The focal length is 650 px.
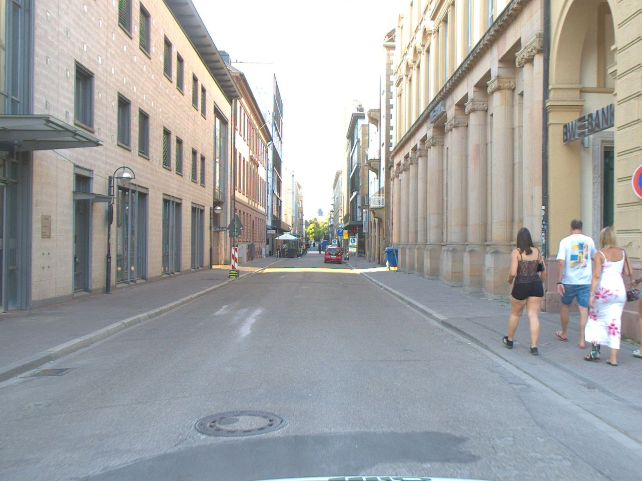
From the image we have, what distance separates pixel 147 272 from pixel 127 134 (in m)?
5.14

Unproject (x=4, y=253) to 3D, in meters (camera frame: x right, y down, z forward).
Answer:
(-6.65, 0.26, 13.89)

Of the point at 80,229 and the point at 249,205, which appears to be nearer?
the point at 80,229

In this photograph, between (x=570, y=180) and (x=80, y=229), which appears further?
(x=80, y=229)

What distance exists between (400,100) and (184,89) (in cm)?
1540

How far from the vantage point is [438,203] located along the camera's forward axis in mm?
27908

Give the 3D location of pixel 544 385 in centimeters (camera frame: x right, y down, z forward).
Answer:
(238, 148, 683)

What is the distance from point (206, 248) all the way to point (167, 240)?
27.2 feet

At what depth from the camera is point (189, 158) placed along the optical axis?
31715 millimetres

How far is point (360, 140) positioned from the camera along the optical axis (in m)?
65.2

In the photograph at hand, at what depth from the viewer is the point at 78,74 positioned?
18.1 metres

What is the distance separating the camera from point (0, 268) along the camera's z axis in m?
14.0

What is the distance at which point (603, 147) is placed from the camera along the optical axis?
14.0m

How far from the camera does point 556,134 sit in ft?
45.4

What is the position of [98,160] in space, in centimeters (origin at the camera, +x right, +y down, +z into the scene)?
(-638, -219, 1886)

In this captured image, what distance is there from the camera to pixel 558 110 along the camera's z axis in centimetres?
1384

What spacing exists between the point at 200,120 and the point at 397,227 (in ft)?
46.1

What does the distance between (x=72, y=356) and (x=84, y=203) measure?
9.74 meters

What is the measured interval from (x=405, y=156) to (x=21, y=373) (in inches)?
1228

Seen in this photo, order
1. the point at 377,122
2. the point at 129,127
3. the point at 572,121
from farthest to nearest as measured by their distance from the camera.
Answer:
the point at 377,122
the point at 129,127
the point at 572,121

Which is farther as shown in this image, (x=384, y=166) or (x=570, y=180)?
(x=384, y=166)

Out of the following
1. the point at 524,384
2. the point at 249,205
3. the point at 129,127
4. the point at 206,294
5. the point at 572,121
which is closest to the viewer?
the point at 524,384

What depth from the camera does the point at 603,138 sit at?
1402cm
